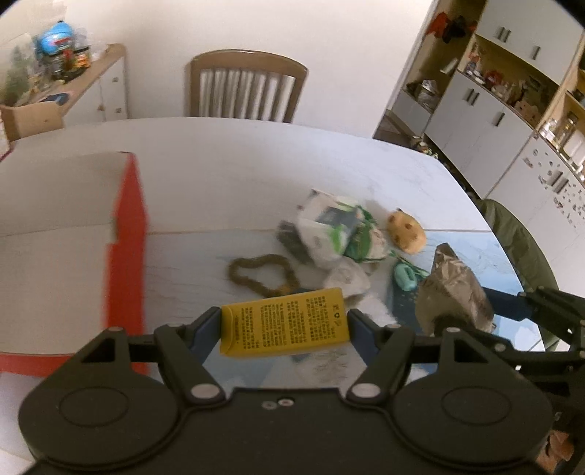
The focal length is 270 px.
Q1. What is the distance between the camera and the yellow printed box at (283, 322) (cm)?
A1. 13.7 cm

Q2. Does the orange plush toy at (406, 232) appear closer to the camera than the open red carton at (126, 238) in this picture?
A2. nope

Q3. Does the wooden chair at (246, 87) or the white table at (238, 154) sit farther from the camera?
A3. the wooden chair

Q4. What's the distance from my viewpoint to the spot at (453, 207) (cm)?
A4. 52.7 cm

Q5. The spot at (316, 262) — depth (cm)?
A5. 31.6 cm

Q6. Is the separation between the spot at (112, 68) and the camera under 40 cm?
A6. nope

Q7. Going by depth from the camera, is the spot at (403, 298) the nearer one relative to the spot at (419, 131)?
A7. yep

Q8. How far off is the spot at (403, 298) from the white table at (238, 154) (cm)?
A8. 35.0 cm

